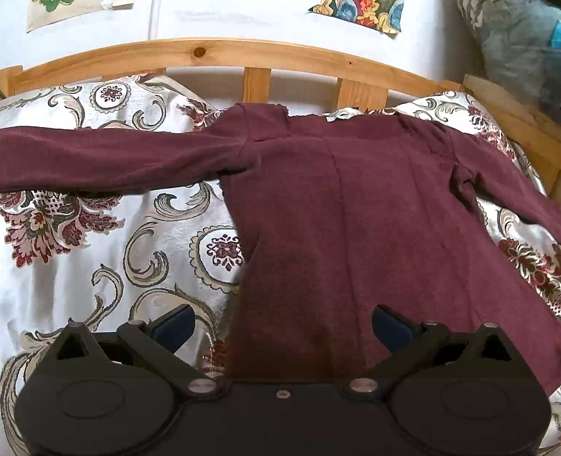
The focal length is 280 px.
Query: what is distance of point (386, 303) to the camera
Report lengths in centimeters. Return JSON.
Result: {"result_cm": 21.7}
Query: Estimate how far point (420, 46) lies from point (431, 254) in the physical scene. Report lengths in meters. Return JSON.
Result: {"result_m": 0.609}
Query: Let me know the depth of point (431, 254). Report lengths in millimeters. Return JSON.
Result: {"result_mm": 260}
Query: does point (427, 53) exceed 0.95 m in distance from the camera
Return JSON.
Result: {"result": false}
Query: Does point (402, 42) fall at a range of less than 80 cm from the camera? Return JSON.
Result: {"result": true}
